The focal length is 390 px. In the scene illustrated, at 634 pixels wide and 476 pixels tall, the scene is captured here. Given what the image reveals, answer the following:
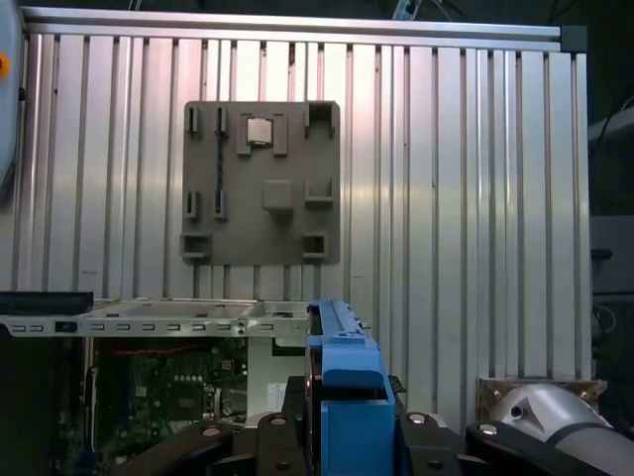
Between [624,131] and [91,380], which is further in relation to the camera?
[624,131]

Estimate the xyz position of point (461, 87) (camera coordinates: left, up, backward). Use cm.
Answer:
(-20.4, 21.8, -54.6)

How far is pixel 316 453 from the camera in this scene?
114 mm

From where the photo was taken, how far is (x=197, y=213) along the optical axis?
1.665 feet

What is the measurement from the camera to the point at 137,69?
0.530m

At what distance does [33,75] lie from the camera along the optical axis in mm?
523

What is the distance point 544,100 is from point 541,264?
231 mm

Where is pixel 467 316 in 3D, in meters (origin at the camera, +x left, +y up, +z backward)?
(-0.205, -0.099, -0.528)

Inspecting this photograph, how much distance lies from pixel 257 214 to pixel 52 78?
334mm

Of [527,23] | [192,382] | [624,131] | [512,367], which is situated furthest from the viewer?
[527,23]

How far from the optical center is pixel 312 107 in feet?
1.644

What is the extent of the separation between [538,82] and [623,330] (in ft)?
4.055

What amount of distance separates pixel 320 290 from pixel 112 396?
27.9 centimetres

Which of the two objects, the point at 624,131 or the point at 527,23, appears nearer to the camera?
the point at 624,131

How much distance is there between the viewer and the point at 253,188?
1.705ft

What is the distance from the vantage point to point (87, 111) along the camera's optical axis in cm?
52.4

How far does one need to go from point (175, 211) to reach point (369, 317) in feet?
0.966

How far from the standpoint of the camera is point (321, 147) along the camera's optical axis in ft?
1.720

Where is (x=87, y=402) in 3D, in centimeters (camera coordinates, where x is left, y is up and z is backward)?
(24.7, -17.2, -42.2)

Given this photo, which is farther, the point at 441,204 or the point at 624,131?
the point at 624,131

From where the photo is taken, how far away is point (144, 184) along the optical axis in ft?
1.714

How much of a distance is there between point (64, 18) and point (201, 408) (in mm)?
552

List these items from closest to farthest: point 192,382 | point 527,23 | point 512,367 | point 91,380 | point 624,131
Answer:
point 91,380
point 192,382
point 512,367
point 624,131
point 527,23
